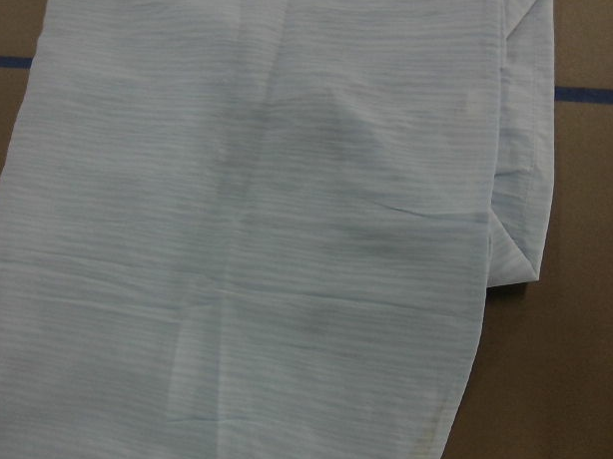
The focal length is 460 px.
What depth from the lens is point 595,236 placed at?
10.32 inches

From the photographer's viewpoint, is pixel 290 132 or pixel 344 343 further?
pixel 290 132

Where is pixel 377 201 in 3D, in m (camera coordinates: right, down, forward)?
(0.044, -0.018, 0.286)

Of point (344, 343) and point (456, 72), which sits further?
point (456, 72)

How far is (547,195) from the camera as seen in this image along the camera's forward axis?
0.267m

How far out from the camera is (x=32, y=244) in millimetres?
334

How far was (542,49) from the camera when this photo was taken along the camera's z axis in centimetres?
29.0

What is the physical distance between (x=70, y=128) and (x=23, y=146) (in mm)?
41

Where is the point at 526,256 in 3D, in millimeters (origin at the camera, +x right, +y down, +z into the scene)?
(125, 16, 261)

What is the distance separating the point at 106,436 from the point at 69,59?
281mm

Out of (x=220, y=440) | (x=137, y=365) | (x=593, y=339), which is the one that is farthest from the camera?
(x=137, y=365)

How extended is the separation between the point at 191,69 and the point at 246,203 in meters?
0.114

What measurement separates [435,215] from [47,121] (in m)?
0.296

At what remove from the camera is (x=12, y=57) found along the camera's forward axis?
1.252ft

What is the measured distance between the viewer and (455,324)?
262 millimetres

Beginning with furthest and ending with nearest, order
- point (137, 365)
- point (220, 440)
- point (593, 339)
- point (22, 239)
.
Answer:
point (22, 239), point (137, 365), point (220, 440), point (593, 339)

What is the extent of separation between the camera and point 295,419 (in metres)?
0.271

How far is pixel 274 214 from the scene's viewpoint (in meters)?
0.301

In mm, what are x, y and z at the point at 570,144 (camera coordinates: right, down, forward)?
(160, -52, 277)

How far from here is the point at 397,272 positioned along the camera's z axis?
27.6 centimetres

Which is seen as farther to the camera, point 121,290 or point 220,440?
point 121,290

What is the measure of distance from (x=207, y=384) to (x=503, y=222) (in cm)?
20.3

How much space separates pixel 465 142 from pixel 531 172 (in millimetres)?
42
